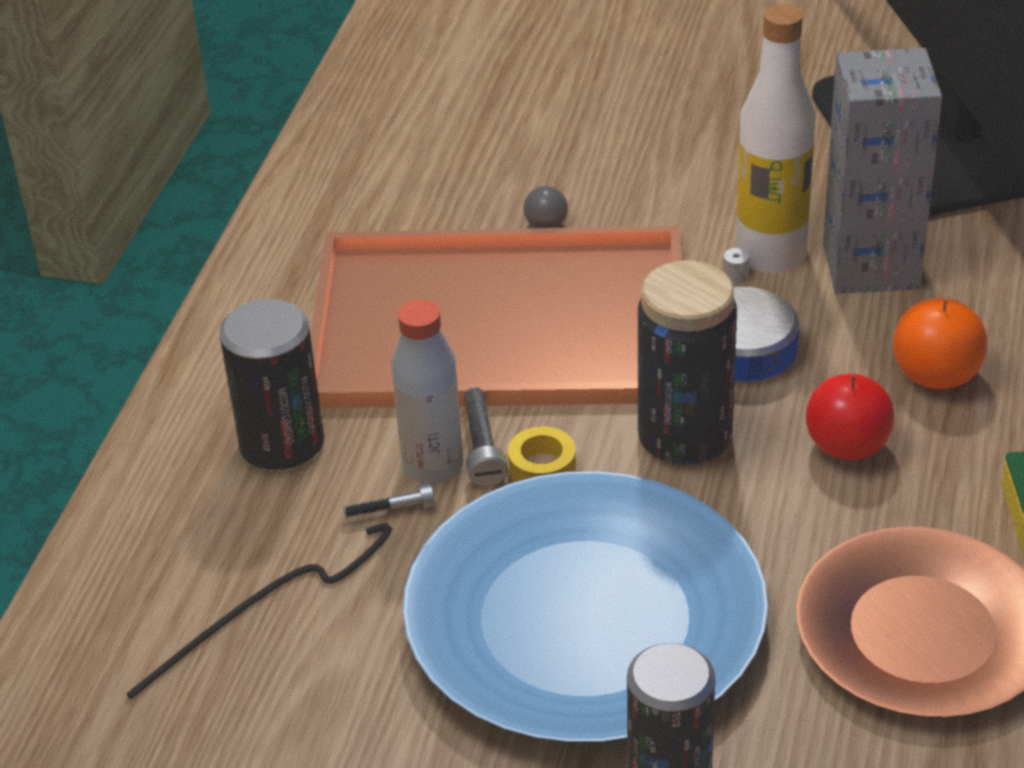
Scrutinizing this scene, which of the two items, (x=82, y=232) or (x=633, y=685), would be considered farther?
(x=82, y=232)

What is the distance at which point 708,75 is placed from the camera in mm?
1975

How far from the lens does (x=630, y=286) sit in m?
1.738

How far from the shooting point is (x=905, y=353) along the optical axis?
160.4cm

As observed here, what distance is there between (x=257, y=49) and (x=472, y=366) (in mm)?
2259

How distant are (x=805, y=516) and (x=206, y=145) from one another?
7.338 feet

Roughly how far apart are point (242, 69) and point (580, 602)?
2.454 m

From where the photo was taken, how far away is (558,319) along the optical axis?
1709mm

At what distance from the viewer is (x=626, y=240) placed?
5.829 ft

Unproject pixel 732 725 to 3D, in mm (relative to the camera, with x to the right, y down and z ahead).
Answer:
(147, 227, 1390)

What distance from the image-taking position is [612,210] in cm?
182.2

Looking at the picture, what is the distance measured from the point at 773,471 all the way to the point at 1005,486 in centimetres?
17.0

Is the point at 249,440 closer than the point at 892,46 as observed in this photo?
Yes

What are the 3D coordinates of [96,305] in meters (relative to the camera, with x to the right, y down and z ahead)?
(-0.649, -0.123, 3.267)

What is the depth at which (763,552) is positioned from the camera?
150.8cm

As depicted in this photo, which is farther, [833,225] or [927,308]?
[833,225]

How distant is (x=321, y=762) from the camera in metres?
1.381
